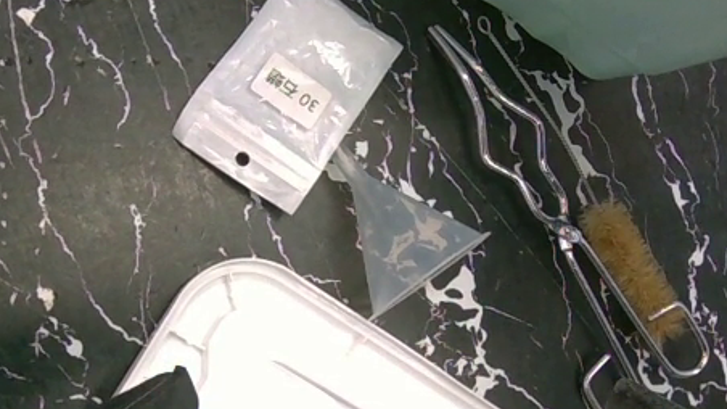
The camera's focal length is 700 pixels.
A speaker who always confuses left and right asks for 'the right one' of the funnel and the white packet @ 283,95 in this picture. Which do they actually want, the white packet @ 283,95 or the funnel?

the white packet

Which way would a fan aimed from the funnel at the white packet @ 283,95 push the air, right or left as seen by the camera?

left

